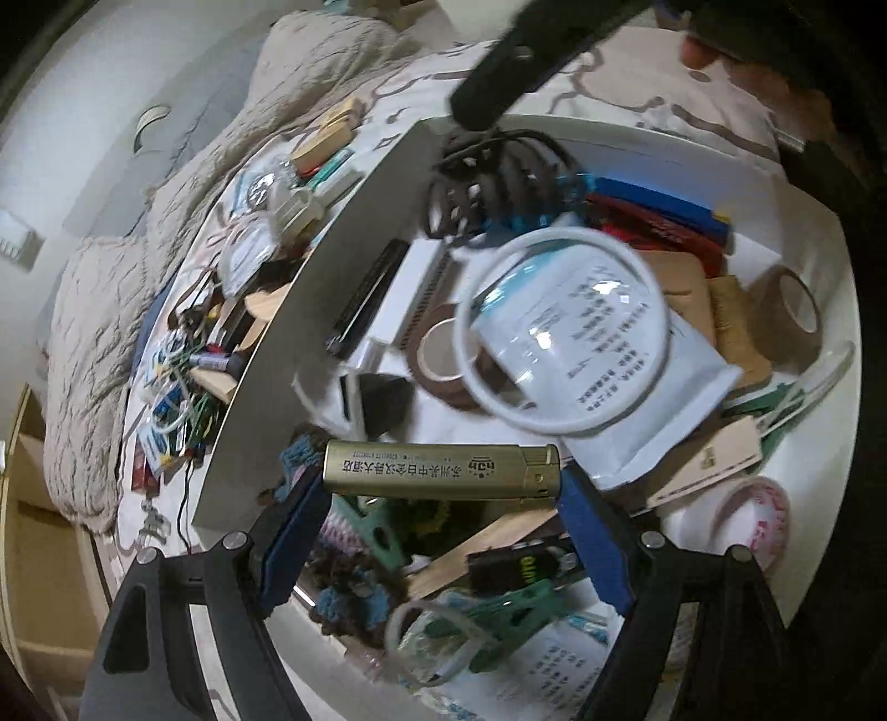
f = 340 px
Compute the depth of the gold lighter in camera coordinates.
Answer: Depth: 4.1 inches.
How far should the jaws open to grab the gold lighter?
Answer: roughly 0.7 inches
